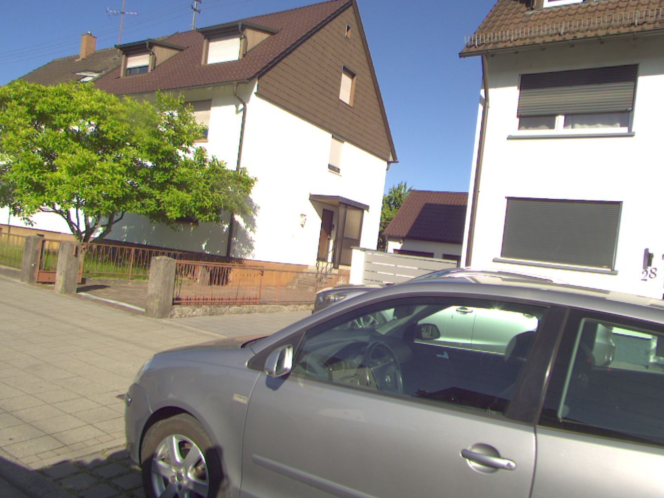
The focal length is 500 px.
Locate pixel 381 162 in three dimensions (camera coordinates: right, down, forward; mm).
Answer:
(2264, -3788, 22754)

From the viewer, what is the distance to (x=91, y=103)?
12.0 m

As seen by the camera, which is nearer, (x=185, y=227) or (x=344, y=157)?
(x=185, y=227)

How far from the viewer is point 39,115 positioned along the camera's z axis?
1332cm

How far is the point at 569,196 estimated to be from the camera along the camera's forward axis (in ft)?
34.0

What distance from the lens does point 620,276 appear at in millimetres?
9733

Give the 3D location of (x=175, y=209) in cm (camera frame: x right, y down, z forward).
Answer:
(-388, -94, 1253)

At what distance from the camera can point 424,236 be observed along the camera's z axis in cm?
2578

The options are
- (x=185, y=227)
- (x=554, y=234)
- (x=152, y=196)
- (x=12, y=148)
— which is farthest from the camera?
(x=185, y=227)

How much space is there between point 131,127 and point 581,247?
37.1 ft

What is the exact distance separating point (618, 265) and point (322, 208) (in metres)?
11.5

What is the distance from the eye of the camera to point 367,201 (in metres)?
22.0

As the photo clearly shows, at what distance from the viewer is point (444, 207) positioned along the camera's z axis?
27.4m

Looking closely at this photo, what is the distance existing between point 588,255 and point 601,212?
89 cm

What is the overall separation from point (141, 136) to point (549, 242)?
1019 centimetres

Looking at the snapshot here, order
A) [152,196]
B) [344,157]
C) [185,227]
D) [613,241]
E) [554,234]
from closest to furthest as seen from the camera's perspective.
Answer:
[613,241]
[554,234]
[152,196]
[185,227]
[344,157]

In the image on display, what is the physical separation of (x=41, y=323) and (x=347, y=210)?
1260 centimetres

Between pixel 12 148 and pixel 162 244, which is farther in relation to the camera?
pixel 162 244

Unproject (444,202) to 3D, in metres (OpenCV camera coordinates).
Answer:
(6.35, -2.54, 27.67)

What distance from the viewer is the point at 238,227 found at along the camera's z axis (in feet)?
51.8

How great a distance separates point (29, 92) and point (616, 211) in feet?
45.1

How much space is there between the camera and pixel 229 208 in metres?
13.2
